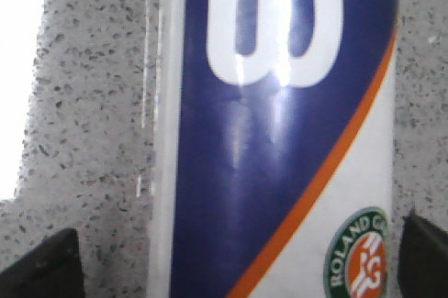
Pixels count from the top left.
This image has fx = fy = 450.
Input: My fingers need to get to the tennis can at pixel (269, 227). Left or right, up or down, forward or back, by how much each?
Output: Right by 0.5 cm; up by 1.8 cm; back by 1.5 cm
